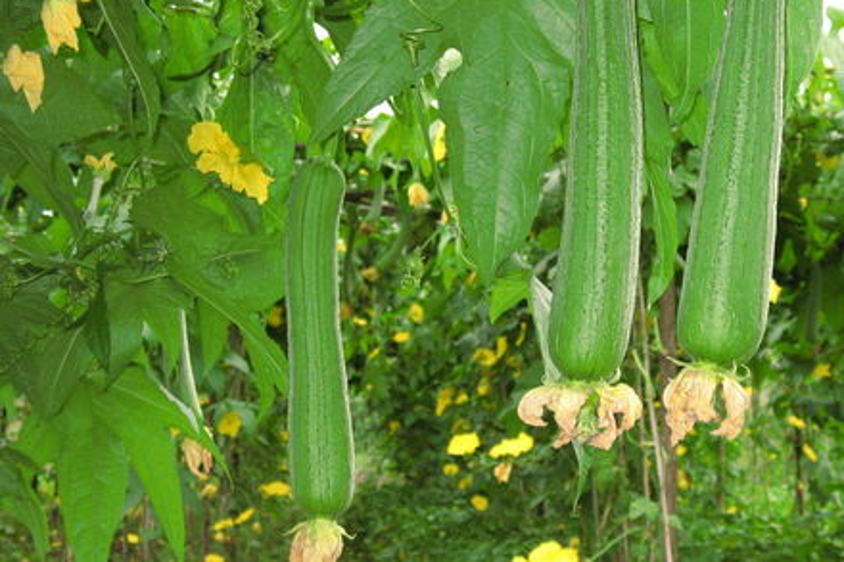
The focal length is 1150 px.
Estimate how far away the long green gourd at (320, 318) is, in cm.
87.2
